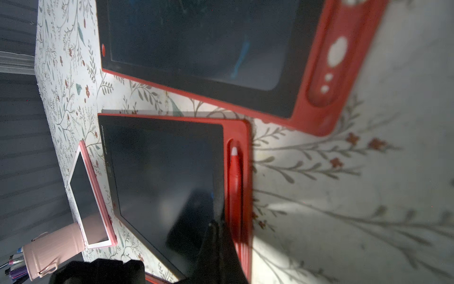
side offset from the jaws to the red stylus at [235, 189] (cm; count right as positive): +0.8
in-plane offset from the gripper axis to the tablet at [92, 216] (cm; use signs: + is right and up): [-26.9, -19.6]
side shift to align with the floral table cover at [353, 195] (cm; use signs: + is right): +5.0
